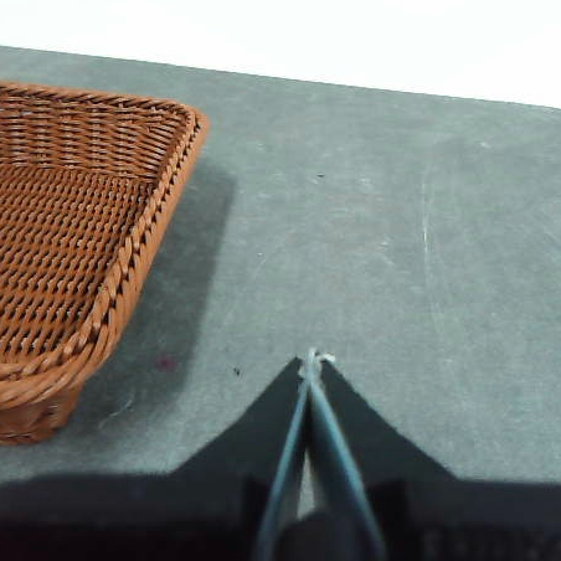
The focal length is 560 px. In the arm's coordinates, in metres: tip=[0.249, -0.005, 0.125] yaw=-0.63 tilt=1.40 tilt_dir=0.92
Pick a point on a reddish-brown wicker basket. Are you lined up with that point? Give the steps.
Reddish-brown wicker basket: at (143, 232)
Going straight down, the gripper lands: below the image
Error right in the image: about -0.076 m
Error up in the image: about 0.134 m
Image right, in the arm's axes = (cos(yaw), sin(yaw)) = (cos(-0.63), sin(-0.63)) = (0.808, -0.589)
Image up, in the arm's axes = (-sin(yaw), cos(yaw)) = (0.589, 0.808)
Move = error right * image right + error up * image up = -0.076 * (0.808, -0.589) + 0.134 * (0.589, 0.808) = (0.018, 0.153) m
Target = tip + move = (0.249, -0.005) + (0.018, 0.153) = (0.267, 0.148) m
Distance to move = sqrt(0.018^2 + 0.153^2) = 0.154 m
Lined up (within 0.02 m)? 0.154 >= 0.02, so no
